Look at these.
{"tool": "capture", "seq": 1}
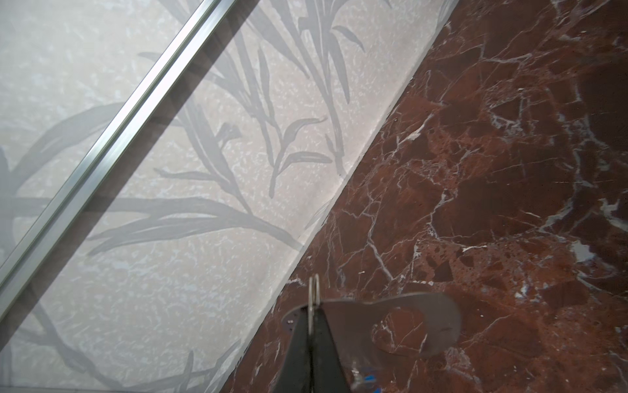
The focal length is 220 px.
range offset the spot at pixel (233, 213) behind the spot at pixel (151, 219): 2.8 inches
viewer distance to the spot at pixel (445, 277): 11.6 inches
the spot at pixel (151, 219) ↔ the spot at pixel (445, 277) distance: 18.5 inches
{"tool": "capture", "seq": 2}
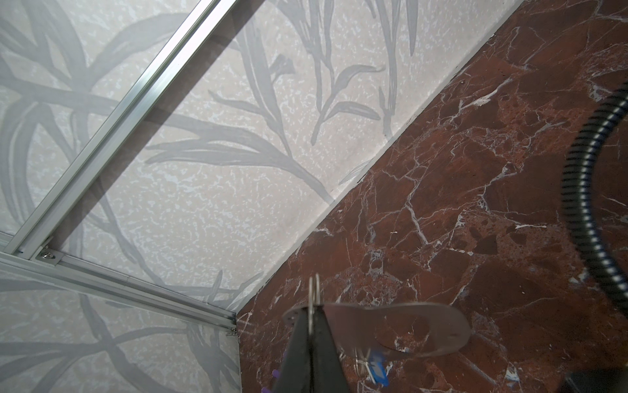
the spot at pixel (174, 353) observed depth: 17.2 inches
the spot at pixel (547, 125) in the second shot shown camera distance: 12.3 inches
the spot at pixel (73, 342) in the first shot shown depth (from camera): 14.2 inches
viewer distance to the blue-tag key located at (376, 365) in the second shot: 11.4 inches
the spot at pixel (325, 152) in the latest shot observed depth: 19.6 inches
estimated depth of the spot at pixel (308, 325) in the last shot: 3.2 inches
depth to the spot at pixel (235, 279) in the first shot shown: 19.0 inches
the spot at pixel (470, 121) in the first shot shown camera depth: 15.1 inches
